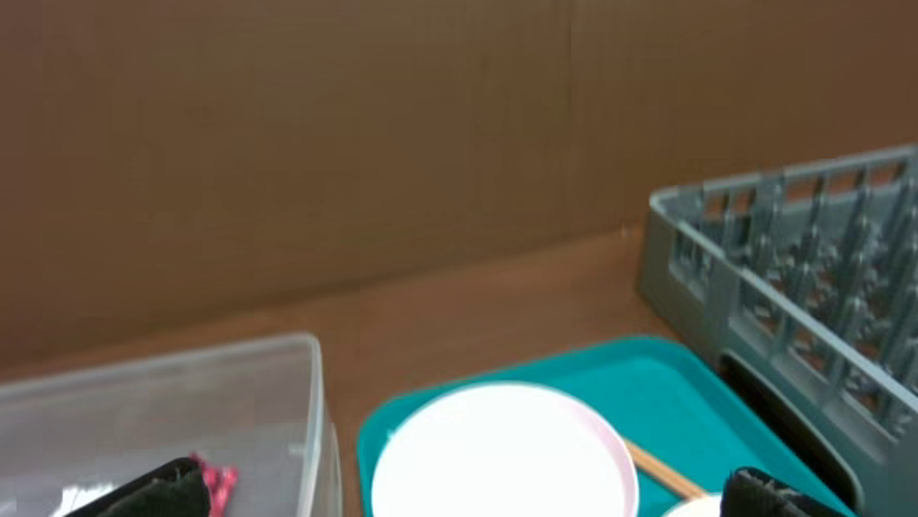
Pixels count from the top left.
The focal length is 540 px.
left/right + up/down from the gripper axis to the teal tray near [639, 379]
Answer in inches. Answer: Shift 6.1in to the right and 8.0in down.
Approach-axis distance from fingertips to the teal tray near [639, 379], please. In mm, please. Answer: Roughly 328mm.
